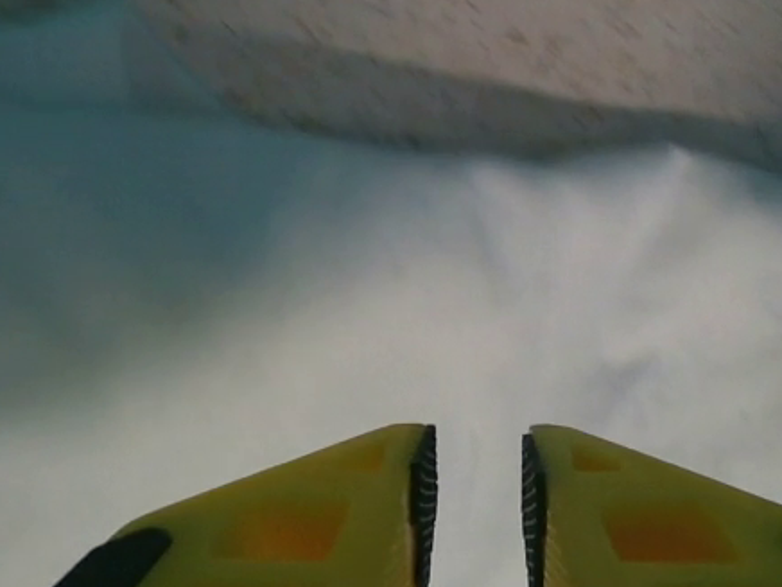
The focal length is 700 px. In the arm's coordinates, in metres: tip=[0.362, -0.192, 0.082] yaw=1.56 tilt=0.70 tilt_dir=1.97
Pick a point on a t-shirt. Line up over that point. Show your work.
T-shirt: at (612, 295)
Spot straight below the gripper: (284, 315)
Gap right in the image: about 0.092 m
Gap up in the image: about -0.013 m (measured parallel to the ground, though from here the point appears above the landing spot)
Image right, in the arm's axes = (cos(yaw), sin(yaw)) = (cos(1.56), sin(1.56)) = (0.011, 1.000)
Image up, in the arm's axes = (-sin(yaw), cos(yaw)) = (-1.000, 0.011)
Move = gap right * image right + gap up * image up = 0.092 * (0.011, 1.000) + (-0.013) * (-1.000, 0.011) = (0.014, 0.092) m
Goal = tip + move = (0.362, -0.192) + (0.014, 0.092) = (0.376, -0.100) m
Length of the move = sqrt(0.014^2 + 0.092^2) = 0.093 m
Already lined up (within 0.02 m)? 0.093 >= 0.02, so no
